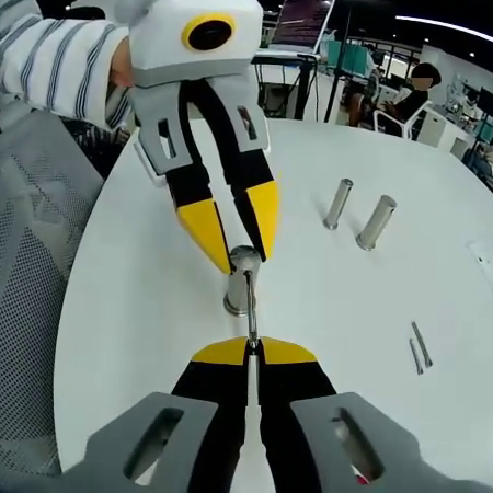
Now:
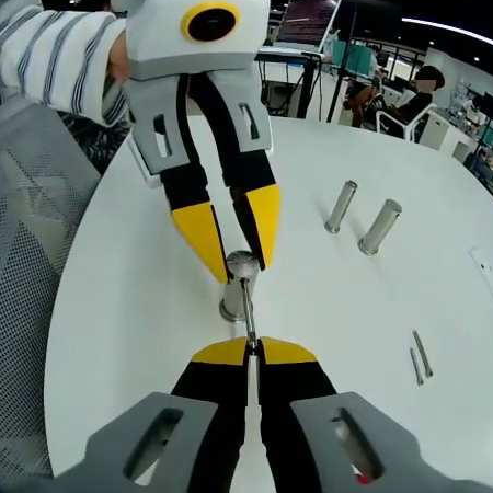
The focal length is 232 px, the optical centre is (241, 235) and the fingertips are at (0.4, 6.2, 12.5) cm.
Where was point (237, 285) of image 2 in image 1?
[240, 277]
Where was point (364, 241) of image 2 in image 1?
[361, 236]
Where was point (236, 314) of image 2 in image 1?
[239, 308]
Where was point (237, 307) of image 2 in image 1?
[240, 300]
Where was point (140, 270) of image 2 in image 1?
[147, 267]
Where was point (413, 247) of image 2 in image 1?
[410, 241]
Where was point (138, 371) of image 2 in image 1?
[143, 370]
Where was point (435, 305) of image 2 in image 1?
[432, 297]
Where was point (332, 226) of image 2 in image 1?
[330, 223]
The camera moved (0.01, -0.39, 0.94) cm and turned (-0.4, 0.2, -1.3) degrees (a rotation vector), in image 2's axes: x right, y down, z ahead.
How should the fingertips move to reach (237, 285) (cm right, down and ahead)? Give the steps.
Same point in image 1: (240, 277)
Lens distortion: small
Corrected for the turn = (240, 277) rotated by (0.4, -0.2, 1.3) degrees = (238, 275)
Disparity in y = 275 - 285 = -10 px
Pixels from centre = 275 - 235 = 40 px
Depth = (focal length * move down - pixels from centre * move ahead) / disparity = (232 * (-0.39) - 40 * 0.94) / (-10) = (-90.48 - 37.6) / (-10) = -128.08 / (-10) = 12.8 cm
Right of the camera = (x - centre x) * depth / focal length = (237 - 241) * 12.8 / 232 = -0.2 cm
Down from the camera = (y - centre y) * depth / focal length = (285 - 235) * 12.8 / 232 = 2.8 cm
Offset = (right, down, depth) - fingertips = (-0.2, 2.8, 12.8) - (0.4, 6.2, 12.5) = (-0.6, -3.4, 0.3) cm
Between the fingers? no
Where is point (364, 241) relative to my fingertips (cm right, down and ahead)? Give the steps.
Same point in image 1: (361, 236)
Lens distortion: too large to triangulate
Depth by eye ~ 22.9 cm
Right of the camera ~ 13.4 cm
Down from the camera ~ 0.7 cm
Offset = (right, down, depth) - fingertips = (13.4, 0.7, 22.9) - (0.4, 6.2, 12.5) = (13.0, -5.5, 10.4) cm
Between the fingers? no
